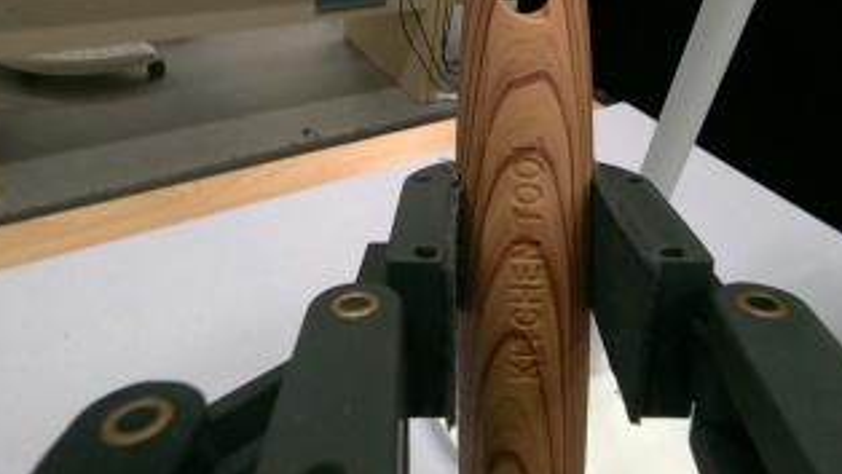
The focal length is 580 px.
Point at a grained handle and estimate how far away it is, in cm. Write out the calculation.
Location: (526, 79)
Edge pixels: (462, 179), (588, 179)
Span in the image = 588 − 462 = 126 px
Real span ≈ 2.1 cm
Distance = focal length × real span ÷ span in the image = 580 × 2.1 ÷ 126 = 9.7 cm
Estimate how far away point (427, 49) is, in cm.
179.2
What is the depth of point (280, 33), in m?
2.218
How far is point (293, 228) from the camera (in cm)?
46.1
